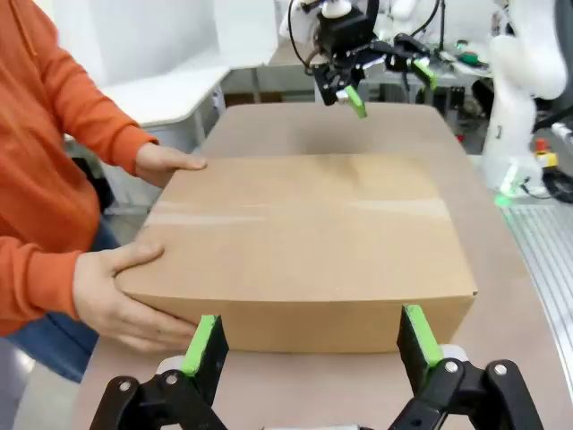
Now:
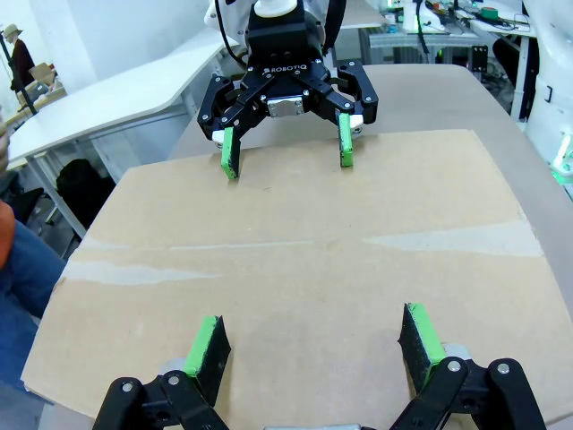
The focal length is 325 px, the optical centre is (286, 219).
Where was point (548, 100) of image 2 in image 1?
[498, 137]
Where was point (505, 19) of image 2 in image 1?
[484, 63]
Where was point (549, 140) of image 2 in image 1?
[498, 170]
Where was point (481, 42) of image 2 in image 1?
[459, 83]
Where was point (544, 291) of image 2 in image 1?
[445, 236]
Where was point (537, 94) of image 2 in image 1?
[490, 132]
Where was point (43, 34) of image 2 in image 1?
[60, 33]
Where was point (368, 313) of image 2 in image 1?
[345, 237]
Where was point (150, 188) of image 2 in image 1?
[204, 173]
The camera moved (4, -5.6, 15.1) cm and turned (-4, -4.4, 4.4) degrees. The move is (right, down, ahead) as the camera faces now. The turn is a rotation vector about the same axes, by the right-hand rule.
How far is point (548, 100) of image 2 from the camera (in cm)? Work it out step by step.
Match in image 1: (498, 137)
Lens distortion: too large to triangulate
Depth by eye ≈ 44.2 cm
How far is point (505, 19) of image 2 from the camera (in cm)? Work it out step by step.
Match in image 1: (484, 63)
Lens distortion: too large to triangulate
Depth by eye ≈ 118.8 cm
